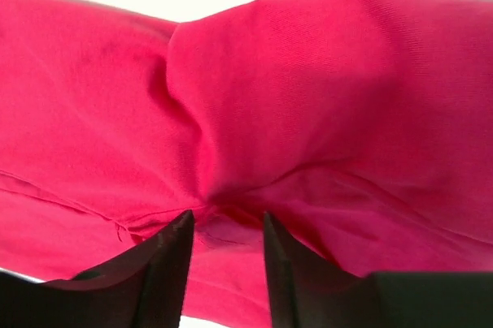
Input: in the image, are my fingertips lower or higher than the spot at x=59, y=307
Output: In the image, the fingertips appear higher than the spot at x=59, y=307.
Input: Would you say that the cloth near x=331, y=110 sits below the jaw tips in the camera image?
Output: No.
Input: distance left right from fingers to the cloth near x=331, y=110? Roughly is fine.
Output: It comes to 4 cm right.
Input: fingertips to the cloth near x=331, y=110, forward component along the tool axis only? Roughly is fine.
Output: Around 2 cm to go.
